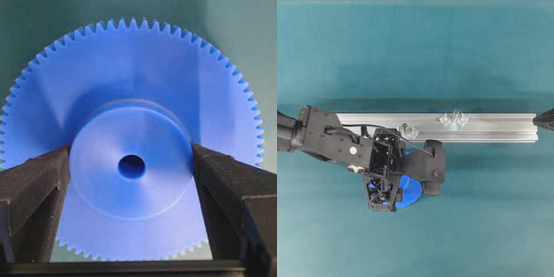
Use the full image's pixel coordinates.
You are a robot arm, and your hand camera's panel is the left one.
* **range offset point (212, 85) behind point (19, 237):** 3.8 cm.
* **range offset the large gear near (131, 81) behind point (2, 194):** 6.2 cm.
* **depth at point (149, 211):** 18.0 cm.
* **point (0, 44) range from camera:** 18.0 cm.
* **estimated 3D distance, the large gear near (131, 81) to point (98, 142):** 3.2 cm.
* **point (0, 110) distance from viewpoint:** 19.2 cm.
